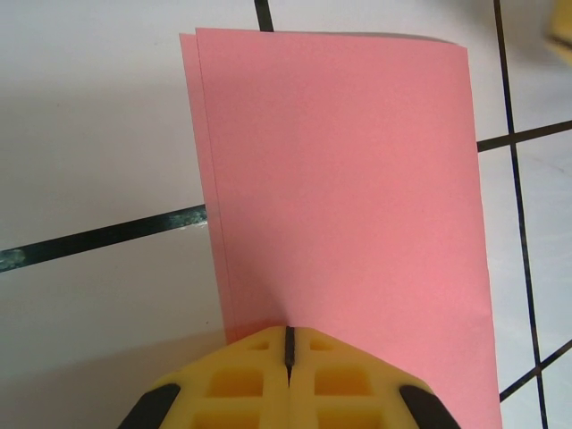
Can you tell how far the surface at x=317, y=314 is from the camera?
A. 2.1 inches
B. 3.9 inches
B
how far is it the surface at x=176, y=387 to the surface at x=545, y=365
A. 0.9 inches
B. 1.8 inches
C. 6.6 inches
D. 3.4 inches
C
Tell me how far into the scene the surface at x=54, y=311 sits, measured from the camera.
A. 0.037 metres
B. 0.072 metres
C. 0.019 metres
B
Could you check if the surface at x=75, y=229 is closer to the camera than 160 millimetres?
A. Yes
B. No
A
